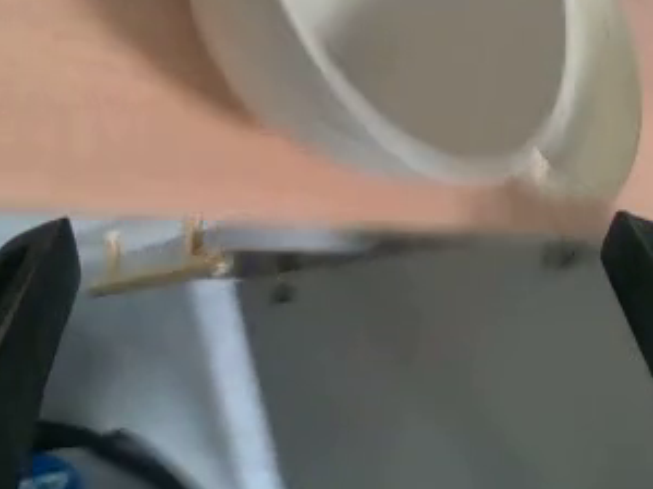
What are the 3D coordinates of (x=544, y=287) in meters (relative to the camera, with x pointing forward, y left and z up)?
(0.659, -0.199, -0.040)

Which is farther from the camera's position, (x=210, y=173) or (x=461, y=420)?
(x=461, y=420)

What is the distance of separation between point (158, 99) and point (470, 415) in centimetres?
61.0

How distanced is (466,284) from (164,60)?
1.845 ft

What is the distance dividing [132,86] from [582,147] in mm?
260

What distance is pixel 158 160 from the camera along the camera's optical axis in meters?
0.20

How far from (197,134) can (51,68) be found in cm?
4.5

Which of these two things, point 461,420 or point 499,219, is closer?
point 499,219

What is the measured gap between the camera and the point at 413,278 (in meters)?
0.77

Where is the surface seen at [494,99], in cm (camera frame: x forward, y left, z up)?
(23.7, -5.5, 4.8)

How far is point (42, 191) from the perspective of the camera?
0.17m

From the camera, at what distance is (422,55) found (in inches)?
10.10

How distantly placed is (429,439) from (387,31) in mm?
599

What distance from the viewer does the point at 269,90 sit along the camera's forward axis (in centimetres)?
18.5

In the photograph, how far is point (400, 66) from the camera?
257 millimetres

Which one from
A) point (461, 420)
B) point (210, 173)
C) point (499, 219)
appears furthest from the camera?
point (461, 420)

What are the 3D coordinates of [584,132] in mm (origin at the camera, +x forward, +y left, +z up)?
(376, -133, 58)

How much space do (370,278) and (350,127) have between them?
2.143 feet

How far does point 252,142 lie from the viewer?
221 millimetres

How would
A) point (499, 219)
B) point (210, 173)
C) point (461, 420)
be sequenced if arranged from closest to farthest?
point (210, 173)
point (499, 219)
point (461, 420)

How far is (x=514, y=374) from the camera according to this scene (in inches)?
27.28

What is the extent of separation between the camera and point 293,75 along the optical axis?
0.17 m
